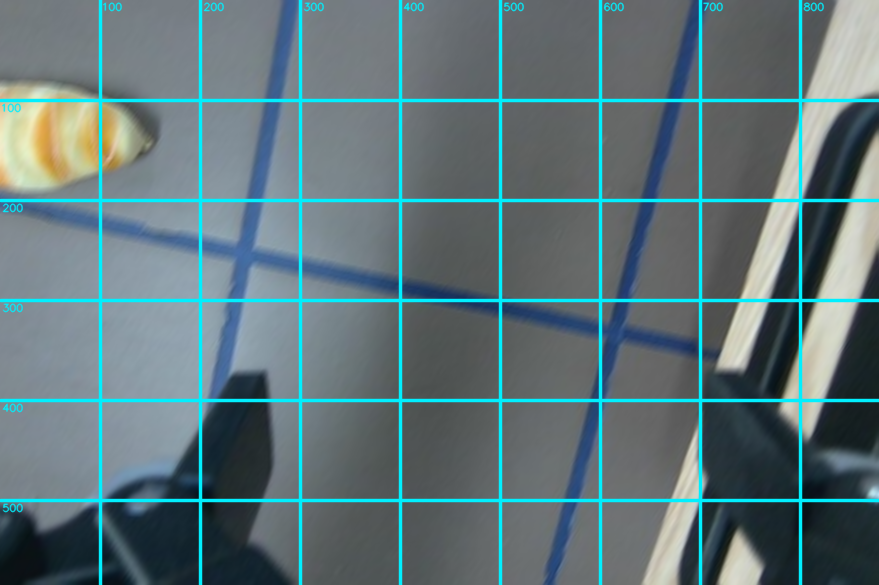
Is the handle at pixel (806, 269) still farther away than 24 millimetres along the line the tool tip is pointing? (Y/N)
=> Y
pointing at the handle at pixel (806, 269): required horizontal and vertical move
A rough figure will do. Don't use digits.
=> right: eighty-eight millimetres / up: sixteen millimetres
